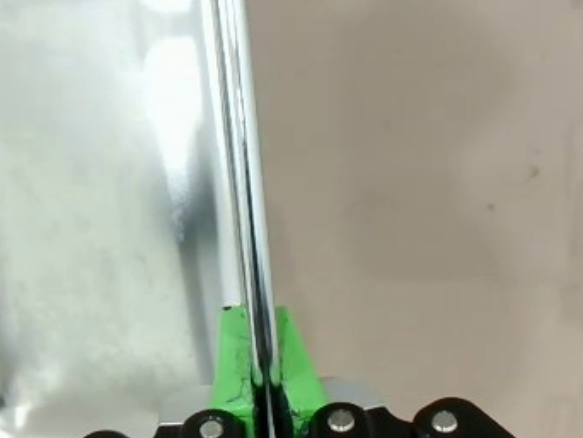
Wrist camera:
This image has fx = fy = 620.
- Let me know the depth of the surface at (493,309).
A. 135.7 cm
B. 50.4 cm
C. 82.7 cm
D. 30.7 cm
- D
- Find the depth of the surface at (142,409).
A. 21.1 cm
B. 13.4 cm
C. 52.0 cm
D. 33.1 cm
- D
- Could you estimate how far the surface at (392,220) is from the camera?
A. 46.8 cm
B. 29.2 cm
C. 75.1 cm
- B
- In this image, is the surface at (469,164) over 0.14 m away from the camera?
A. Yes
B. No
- A
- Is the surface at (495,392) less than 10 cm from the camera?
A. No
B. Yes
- A
